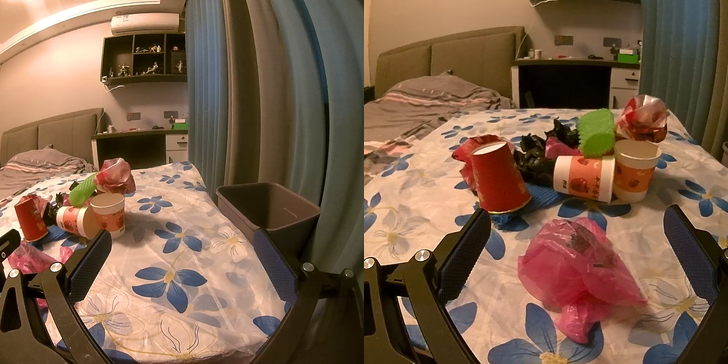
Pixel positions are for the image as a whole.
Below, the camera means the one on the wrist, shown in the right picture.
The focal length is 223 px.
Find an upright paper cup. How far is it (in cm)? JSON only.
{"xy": [637, 168], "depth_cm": 29.5}
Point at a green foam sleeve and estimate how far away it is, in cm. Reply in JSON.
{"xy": [596, 133], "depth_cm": 29.6}
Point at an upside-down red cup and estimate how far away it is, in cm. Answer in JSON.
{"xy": [499, 178], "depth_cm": 26.3}
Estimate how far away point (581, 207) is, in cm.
31.4
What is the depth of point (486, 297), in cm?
16.8
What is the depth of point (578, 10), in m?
1.778
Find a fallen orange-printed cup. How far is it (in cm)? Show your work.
Location: (583, 178)
Opposite edges: (553, 174), (613, 179)
Size in the image = sqrt((613 - 553)^2 + (179 - 174)^2) = 60 px
Physical size: about 8.1 cm
Depth = focal length * physical size / size in the image = 223 * 8.1 / 60 = 30.1 cm
